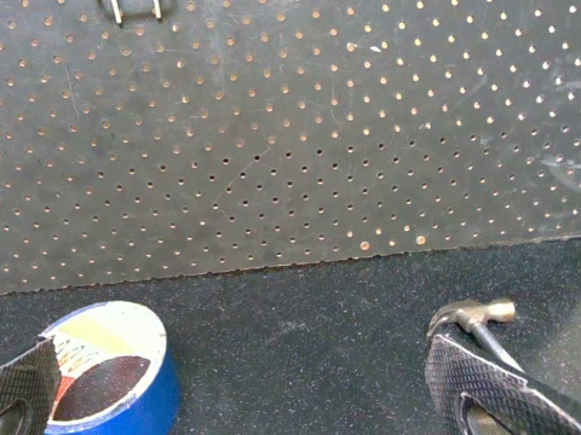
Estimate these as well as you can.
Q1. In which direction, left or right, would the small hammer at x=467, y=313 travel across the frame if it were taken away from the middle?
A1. Right

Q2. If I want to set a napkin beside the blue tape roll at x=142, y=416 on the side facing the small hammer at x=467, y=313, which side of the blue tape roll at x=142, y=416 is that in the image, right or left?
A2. Right

